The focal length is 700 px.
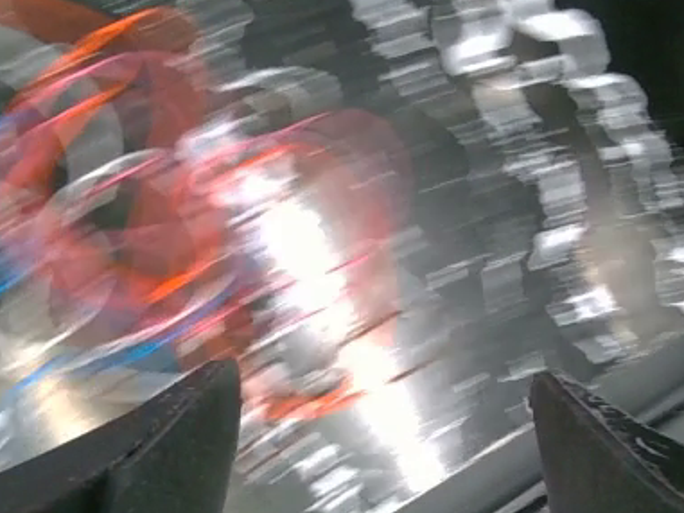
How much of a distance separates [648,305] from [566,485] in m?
0.27

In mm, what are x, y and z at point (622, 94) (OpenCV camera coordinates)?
(143, -83, 350)

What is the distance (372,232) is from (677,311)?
17.4cm

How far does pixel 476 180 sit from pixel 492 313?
0.07 metres

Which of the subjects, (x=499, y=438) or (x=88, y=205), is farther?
(x=499, y=438)

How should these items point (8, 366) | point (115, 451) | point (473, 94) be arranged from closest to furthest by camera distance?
point (115, 451) < point (8, 366) < point (473, 94)

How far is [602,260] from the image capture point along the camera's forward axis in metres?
0.35

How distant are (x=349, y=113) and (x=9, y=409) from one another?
0.19 metres

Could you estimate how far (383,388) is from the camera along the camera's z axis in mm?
331

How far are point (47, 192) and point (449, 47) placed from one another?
19.0 cm

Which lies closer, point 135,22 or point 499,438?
point 135,22

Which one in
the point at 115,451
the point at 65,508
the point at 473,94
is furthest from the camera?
the point at 473,94

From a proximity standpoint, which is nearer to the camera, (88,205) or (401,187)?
(88,205)

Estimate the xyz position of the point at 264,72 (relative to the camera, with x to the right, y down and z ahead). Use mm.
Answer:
(-33, -81, 317)

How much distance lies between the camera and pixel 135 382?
0.31 meters

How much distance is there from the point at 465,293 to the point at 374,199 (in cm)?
6.4

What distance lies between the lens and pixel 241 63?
1.032ft

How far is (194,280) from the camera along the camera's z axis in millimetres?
312

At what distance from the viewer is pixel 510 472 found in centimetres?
35.0

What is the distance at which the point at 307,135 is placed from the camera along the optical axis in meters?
0.32

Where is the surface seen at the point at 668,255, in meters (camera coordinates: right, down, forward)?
(0.173, -0.001, 0.359)

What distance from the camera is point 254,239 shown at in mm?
317

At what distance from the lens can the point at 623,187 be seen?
0.35 meters
